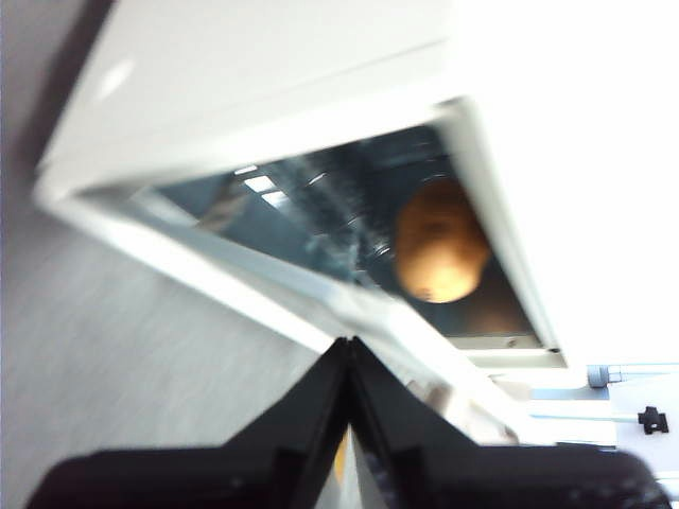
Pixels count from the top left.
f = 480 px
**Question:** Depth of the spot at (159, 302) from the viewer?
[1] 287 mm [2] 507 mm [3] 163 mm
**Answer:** 1

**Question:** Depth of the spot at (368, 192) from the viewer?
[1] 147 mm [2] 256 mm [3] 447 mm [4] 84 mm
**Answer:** 3

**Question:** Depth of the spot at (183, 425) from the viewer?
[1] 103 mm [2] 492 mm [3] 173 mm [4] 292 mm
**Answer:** 4

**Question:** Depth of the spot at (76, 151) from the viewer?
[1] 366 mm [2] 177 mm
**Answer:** 2

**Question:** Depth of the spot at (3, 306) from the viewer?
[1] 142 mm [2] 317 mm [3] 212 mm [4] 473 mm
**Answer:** 3

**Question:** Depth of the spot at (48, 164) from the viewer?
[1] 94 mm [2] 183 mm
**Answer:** 2

